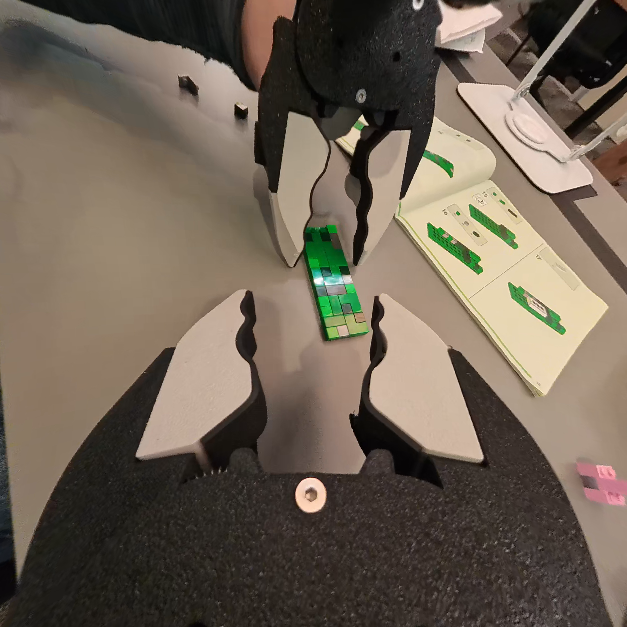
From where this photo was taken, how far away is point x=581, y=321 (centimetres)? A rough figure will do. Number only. 27
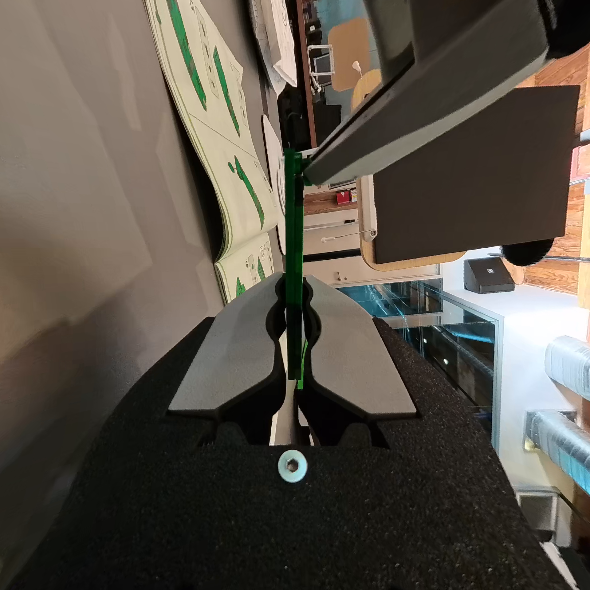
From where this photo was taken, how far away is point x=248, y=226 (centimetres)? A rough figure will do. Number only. 21
